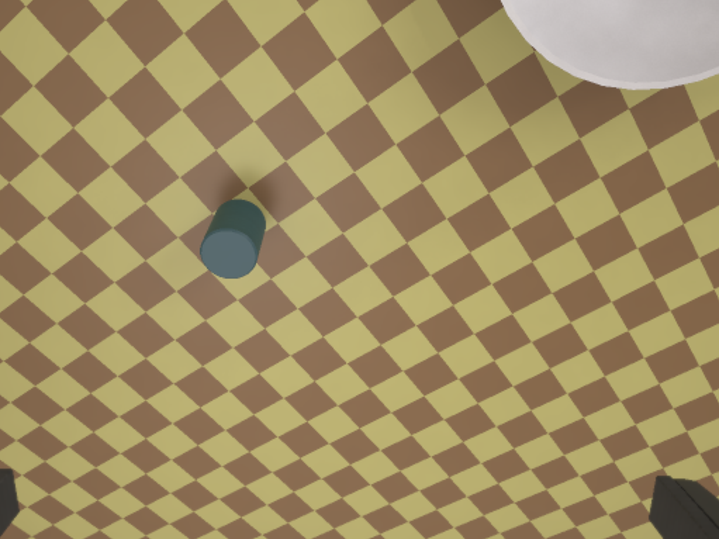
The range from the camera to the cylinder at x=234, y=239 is 28.7 cm.
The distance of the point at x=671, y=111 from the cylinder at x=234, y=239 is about 23.2 cm.
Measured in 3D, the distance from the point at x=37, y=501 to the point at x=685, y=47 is 52.2 cm.
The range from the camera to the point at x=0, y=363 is 37.3 cm.
